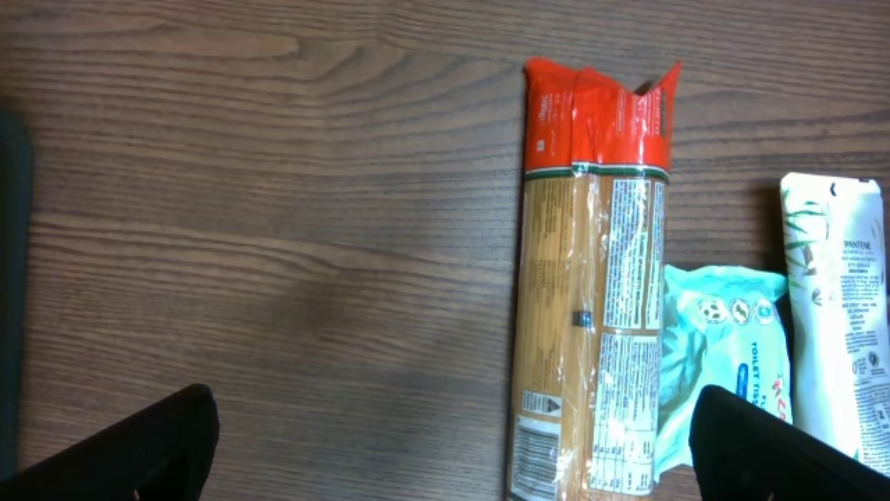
Q: sideways offset the teal packet at <725, 350> vs gripper
[inches] No need to be exact. Count right as positive.
A: 6
Q: How far away from the viewer does the teal packet at <725, 350> sit? [inches] No need to be exact.
A: 9
